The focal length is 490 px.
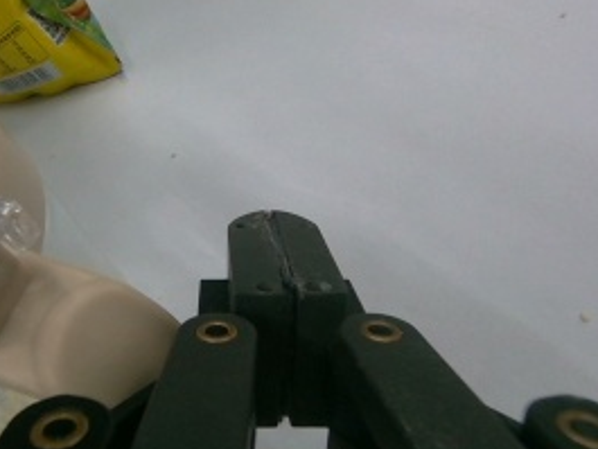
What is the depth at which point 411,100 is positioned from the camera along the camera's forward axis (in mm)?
194

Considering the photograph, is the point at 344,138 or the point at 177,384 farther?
the point at 344,138

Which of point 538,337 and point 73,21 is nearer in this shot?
point 538,337

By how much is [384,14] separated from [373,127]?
0.232 ft

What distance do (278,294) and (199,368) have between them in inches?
0.79

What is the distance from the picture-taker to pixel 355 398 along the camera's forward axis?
6.8cm

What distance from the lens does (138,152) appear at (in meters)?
0.201

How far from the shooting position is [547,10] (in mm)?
212

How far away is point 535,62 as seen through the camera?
0.196 meters

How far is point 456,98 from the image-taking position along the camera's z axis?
0.191 m

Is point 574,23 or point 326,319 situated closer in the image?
point 326,319

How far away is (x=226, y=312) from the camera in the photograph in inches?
3.23

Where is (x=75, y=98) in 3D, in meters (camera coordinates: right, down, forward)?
(-0.111, -0.063, 0.231)

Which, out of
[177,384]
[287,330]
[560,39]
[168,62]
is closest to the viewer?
[177,384]

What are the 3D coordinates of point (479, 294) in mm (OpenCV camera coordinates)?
(50, 20, 146)

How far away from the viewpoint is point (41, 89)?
0.222 m

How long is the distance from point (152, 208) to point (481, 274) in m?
0.115

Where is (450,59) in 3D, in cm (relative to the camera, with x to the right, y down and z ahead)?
(5.9, -6.5, 20.4)

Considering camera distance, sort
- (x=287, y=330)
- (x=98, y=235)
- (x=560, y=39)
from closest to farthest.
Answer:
1. (x=287, y=330)
2. (x=98, y=235)
3. (x=560, y=39)

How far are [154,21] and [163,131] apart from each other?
0.091m

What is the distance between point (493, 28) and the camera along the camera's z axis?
0.211m

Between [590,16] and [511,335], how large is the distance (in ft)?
0.456

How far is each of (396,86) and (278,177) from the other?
61 mm
